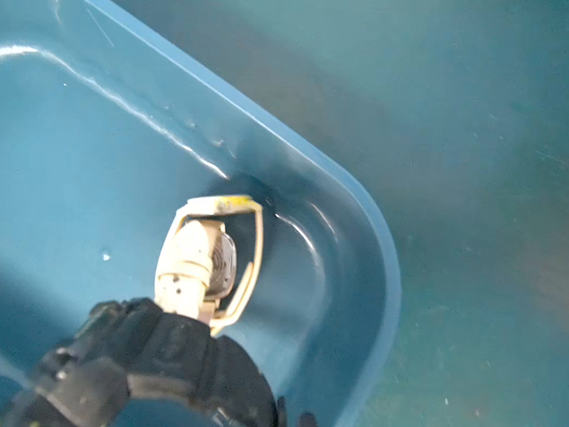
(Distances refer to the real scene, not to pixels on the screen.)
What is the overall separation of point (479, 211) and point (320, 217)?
0.332 feet

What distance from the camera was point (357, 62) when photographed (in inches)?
8.78

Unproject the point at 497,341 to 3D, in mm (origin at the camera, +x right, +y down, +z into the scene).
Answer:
(120, 68, 208)

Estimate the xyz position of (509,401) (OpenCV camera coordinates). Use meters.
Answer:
(0.126, 0.099, 0.203)

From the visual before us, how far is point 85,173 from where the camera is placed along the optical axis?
18.8cm

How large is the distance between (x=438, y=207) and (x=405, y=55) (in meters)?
0.087

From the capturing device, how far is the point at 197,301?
0.151 m

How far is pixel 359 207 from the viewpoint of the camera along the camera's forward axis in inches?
5.77

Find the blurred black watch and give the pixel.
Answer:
(156, 349)

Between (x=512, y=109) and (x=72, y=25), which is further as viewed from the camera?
(x=512, y=109)

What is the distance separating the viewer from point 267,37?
0.714 feet

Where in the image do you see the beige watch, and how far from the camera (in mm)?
(196, 259), 144 mm

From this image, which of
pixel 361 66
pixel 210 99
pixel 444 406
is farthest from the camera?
pixel 361 66

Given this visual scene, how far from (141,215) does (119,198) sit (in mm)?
14

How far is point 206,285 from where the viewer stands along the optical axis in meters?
0.151

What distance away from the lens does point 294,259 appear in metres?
0.195

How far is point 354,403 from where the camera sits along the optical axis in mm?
129

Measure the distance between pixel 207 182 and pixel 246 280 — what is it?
5.4 cm

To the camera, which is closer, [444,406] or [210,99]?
[210,99]
